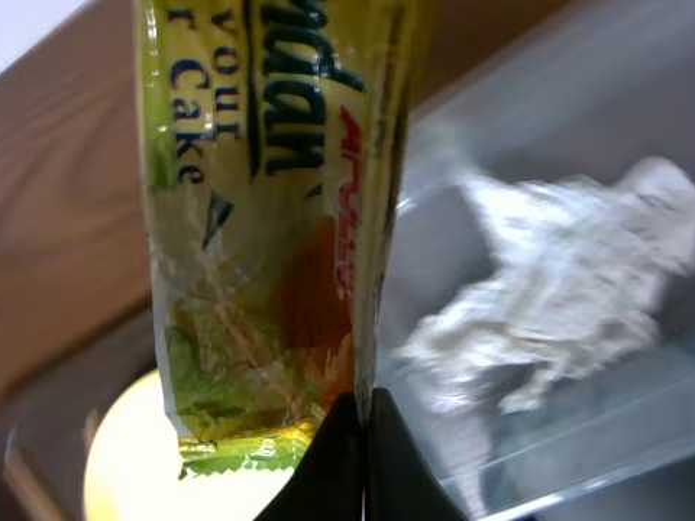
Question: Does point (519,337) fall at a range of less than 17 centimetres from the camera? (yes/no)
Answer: No.

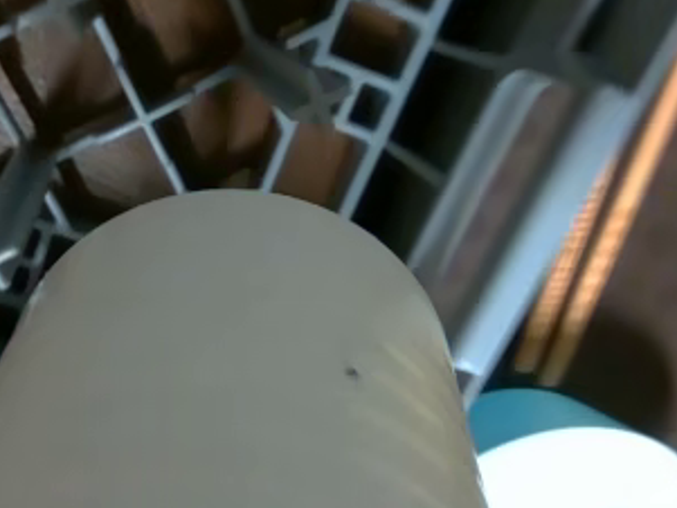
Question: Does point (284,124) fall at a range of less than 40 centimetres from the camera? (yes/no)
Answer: Yes.

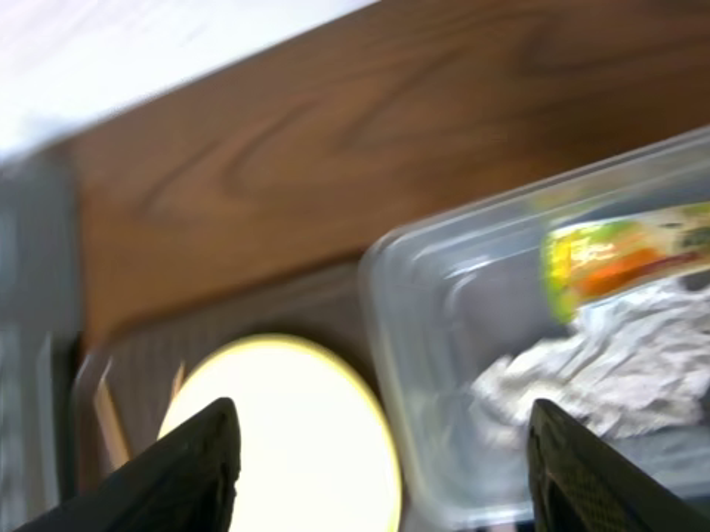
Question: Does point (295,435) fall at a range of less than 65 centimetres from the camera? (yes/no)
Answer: Yes.

